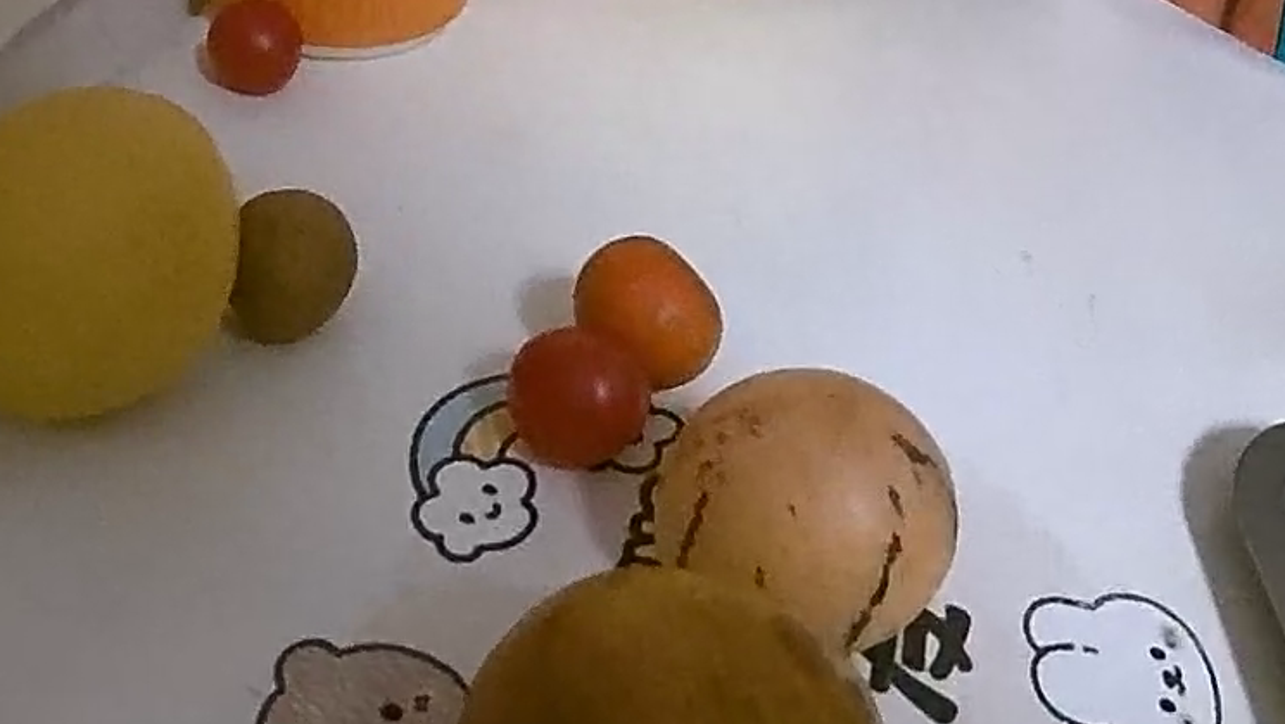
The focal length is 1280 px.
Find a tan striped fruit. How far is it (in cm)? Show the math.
Pixel: (810, 505)
Endpoints: (674, 439), (952, 564)
Apparent size = √((952 - 674)² + (564 - 439)²) = 305 px
Real size ≈ 4.7 cm
Depth = focal length × real size / apparent size = 1280 × 4.7 / 305 = 19.7 cm
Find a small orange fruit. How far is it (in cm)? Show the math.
Pixel: (650, 310)
Endpoints: (590, 259), (712, 360)
Apparent size = √((712 - 590)² + (360 - 259)²) = 158 px
Real size ≈ 2.9 cm
Depth = focal length × real size / apparent size = 1280 × 2.9 / 158 = 23.5 cm
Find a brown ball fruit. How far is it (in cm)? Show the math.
Pixel: (292, 266)
Endpoints: (288, 343), (303, 190)
Apparent size = √((303 - 288)² + (343 - 190)²) = 154 px
Real size ≈ 2.9 cm
Depth = focal length × real size / apparent size = 1280 × 2.9 / 154 = 24.1 cm
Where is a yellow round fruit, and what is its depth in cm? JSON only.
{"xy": [76, 254], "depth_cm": 18.7}
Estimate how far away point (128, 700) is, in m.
0.176
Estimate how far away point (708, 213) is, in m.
0.305
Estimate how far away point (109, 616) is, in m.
0.186
